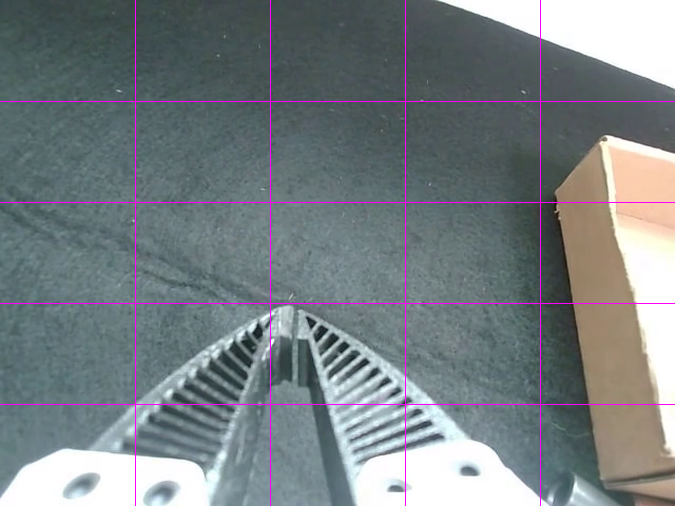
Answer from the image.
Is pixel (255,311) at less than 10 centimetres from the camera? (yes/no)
No
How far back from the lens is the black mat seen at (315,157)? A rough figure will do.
21 centimetres
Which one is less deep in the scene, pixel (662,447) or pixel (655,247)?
Pixel (662,447)
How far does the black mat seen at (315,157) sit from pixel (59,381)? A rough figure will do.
13 centimetres
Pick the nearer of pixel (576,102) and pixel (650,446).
Pixel (650,446)
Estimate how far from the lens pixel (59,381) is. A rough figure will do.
14 centimetres
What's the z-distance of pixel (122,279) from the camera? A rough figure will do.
16 centimetres
